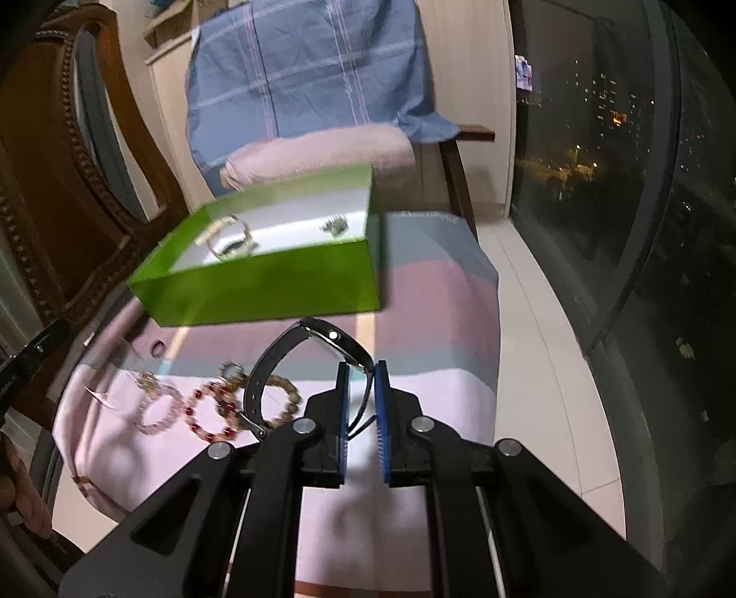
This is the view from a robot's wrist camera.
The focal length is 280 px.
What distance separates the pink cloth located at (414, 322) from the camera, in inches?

8.9 inches

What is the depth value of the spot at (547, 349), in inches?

25.5 inches

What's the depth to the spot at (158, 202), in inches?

13.7 inches

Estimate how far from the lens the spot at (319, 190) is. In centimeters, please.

36.9 centimeters

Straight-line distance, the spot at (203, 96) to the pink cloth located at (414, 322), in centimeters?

118.1 centimeters

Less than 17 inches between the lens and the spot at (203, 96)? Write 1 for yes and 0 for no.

0

